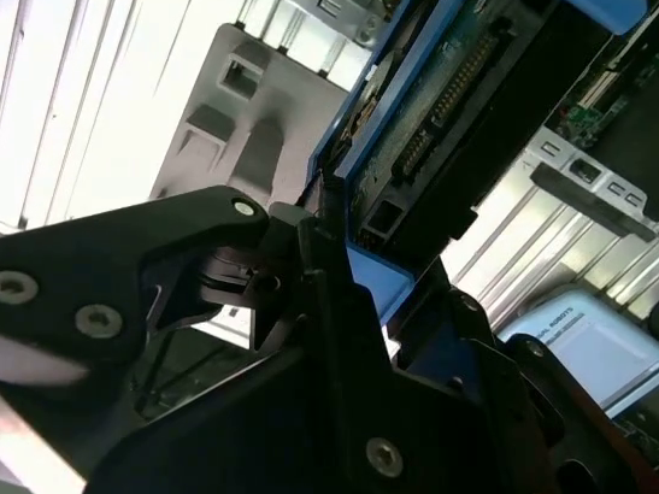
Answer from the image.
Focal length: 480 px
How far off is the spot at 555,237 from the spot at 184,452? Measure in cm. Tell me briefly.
The distance of the spot at 184,452 from the spot at 555,237 is about 51.8 centimetres.
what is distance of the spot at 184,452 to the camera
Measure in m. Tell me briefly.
Along the camera's viewing axis, the spot at 184,452 is 0.062 metres out.
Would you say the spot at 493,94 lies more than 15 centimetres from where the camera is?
No
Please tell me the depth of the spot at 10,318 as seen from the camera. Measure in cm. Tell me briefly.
The spot at 10,318 lies at roughly 6.5 centimetres from the camera.
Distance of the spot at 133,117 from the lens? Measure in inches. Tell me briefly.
The distance from the camera to the spot at 133,117 is 17.5 inches.
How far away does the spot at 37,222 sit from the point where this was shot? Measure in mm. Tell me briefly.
The distance between the lens and the spot at 37,222 is 504 millimetres.
